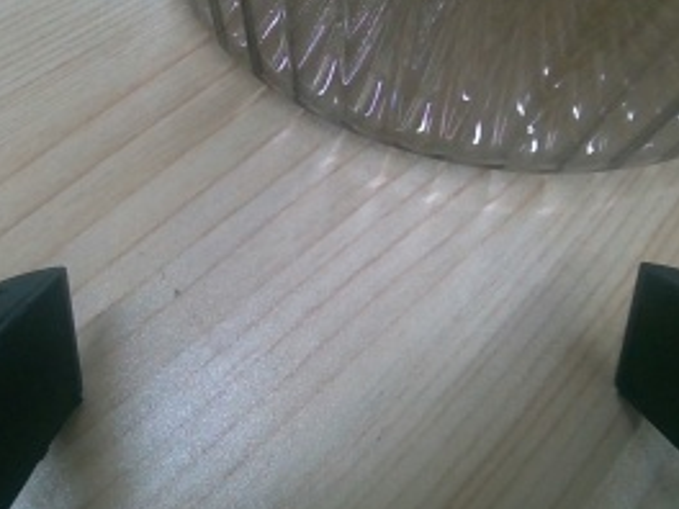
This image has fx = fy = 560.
The point at 309,289 — depth? A rough figure will do. 10 centimetres
please estimate depth for the point at 487,3
A rough figure will do. 8 centimetres
what is distance of the point at 628,422 to the camera
A rough figure will do. 10 centimetres
The point at 677,446 is how far from the camera? A rough figure will do. 8 centimetres
How far away does the point at 669,358 sit from the point where this was shot? A rough figure will do. 8 centimetres
Is the separation between the point at 549,314 and the camera under 20 centimetres? Yes or no? yes
